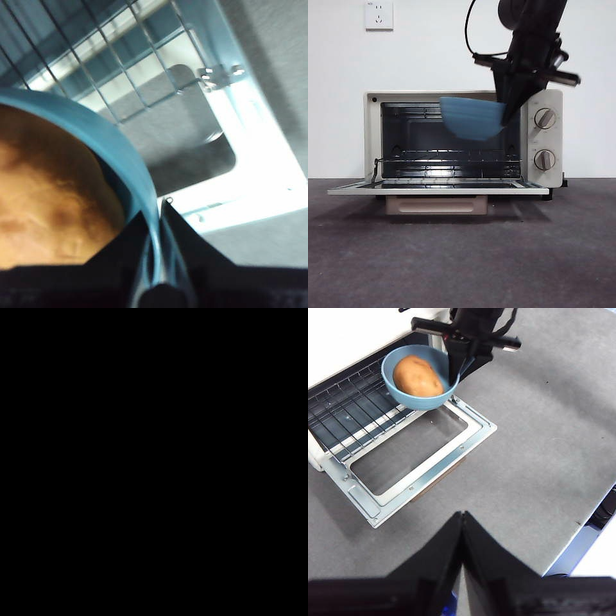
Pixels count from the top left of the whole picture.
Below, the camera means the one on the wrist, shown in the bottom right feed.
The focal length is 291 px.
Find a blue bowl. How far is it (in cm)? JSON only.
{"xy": [420, 403], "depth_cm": 47.8}
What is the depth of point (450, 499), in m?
0.536
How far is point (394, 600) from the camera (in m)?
0.053
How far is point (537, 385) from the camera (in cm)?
69.0
